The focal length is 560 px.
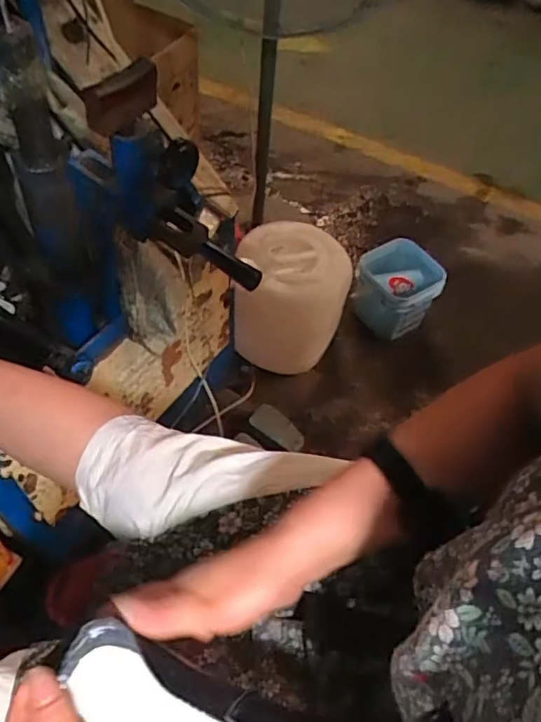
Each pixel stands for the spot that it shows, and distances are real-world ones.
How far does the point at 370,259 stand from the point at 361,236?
39.5cm

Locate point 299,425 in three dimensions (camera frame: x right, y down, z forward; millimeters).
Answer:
(77, 171, 1486)

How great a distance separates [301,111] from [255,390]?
4.633 feet

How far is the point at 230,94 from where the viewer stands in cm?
239.0

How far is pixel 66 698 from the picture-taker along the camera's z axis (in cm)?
31.4

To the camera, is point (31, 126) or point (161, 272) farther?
point (161, 272)

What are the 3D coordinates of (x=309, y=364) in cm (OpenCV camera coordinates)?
(11.4, 1.1, 165.8)

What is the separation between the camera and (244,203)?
1935 millimetres

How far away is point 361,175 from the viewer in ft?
7.597

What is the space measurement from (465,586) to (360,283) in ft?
4.826

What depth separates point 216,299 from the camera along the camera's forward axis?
3.883 feet

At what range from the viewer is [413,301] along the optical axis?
5.382 feet

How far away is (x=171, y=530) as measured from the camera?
20.94 inches

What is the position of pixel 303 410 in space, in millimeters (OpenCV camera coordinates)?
(95, 140, 1602)

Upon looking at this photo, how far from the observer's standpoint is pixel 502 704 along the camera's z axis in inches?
9.12

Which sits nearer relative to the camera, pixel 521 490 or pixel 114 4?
pixel 521 490

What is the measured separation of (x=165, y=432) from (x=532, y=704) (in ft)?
1.452

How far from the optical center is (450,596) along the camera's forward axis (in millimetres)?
274

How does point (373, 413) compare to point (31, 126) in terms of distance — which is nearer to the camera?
point (31, 126)

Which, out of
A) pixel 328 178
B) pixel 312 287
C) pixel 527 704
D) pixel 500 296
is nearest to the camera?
pixel 527 704

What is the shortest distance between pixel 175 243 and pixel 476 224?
5.649 feet

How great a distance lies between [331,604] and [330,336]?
1127 millimetres

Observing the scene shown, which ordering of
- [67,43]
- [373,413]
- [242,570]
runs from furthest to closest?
[373,413], [67,43], [242,570]
